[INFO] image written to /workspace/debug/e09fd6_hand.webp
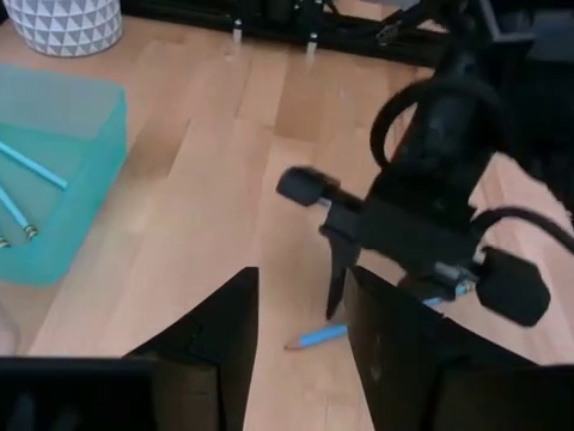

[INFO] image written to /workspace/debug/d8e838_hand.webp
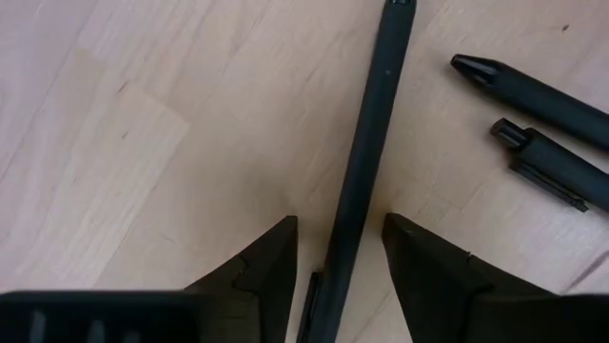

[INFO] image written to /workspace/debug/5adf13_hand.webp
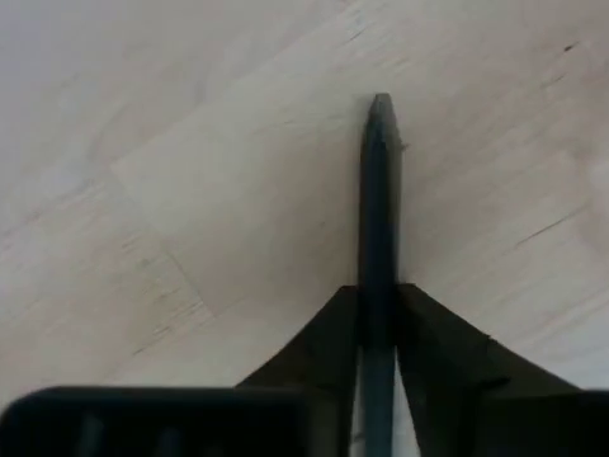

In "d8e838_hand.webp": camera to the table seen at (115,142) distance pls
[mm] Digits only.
102
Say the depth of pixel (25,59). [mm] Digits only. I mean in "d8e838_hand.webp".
97
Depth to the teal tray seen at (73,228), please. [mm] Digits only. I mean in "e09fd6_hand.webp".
295
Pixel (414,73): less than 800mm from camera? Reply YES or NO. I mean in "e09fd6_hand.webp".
YES.
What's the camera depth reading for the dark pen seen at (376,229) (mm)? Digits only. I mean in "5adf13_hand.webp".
93
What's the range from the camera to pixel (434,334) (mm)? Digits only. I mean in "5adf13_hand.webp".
73
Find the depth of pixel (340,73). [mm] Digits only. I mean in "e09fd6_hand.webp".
537
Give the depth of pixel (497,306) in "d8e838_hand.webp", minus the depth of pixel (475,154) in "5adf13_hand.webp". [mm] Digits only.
-44
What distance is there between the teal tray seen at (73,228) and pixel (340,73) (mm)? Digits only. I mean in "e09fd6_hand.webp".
398
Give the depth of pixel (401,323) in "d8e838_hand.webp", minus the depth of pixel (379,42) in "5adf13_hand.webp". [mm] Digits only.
24
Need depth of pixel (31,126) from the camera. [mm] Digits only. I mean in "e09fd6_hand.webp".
391
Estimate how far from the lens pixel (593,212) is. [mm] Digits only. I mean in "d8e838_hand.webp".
104
